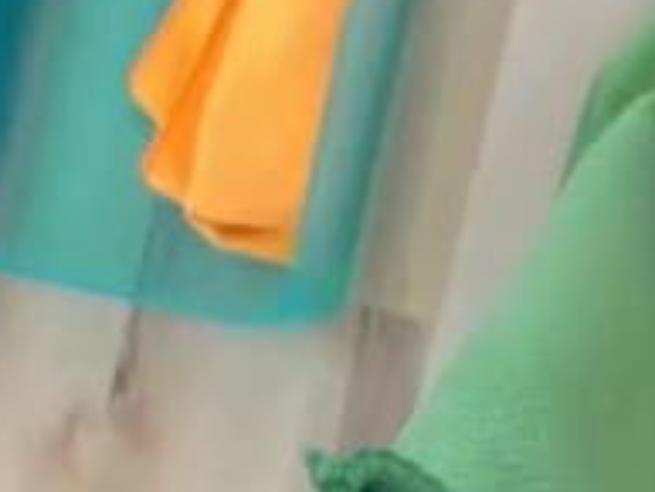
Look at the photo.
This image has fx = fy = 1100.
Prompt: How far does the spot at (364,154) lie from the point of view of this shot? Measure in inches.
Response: Roughly 16.8 inches.

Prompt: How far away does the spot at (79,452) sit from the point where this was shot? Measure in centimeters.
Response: The spot at (79,452) sits about 45.6 centimeters away.

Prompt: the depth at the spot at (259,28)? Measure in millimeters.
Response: Its depth is about 416 millimeters.

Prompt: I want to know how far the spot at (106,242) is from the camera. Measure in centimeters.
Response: The camera is 47.3 centimeters from the spot at (106,242).

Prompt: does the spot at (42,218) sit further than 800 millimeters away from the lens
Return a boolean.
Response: false

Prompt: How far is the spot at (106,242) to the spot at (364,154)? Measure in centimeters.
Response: About 12.3 centimeters.

